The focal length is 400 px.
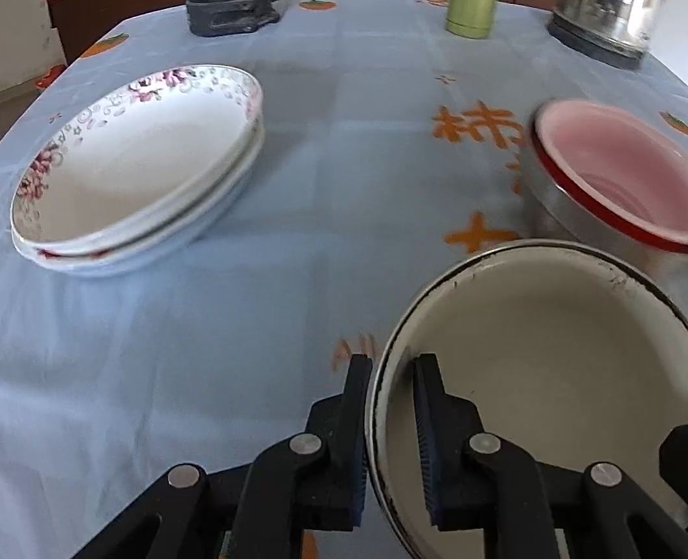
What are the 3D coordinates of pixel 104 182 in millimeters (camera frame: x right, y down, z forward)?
(-173, -66, 242)

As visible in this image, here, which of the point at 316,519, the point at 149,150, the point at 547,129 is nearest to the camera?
the point at 316,519

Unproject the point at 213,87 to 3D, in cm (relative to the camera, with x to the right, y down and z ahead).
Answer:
(-9.5, -13.3, 24.7)

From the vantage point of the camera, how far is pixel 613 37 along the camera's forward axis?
1.224 feet

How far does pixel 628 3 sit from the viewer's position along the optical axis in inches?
13.18

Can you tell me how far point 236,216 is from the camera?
0.227m

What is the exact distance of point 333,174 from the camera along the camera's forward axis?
246mm

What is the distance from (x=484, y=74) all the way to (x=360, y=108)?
150 mm

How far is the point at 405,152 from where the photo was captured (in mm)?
259

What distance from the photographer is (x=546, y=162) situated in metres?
0.158

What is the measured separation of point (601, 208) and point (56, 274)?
30.0 cm

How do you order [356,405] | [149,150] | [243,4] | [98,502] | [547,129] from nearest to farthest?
[356,405]
[98,502]
[547,129]
[149,150]
[243,4]

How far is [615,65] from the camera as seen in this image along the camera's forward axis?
39.3 cm

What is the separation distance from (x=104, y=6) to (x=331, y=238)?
257.0 cm

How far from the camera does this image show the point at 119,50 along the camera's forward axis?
0.436 meters

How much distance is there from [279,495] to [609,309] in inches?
4.49

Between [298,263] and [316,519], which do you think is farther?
[298,263]

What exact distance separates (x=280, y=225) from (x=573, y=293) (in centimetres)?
15.7

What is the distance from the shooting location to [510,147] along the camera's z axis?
10.40 inches

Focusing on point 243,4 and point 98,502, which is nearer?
point 98,502

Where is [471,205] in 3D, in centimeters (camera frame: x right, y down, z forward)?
(7.6, -4.4, 22.8)

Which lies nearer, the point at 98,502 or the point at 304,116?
the point at 98,502

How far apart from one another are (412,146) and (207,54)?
0.948 ft
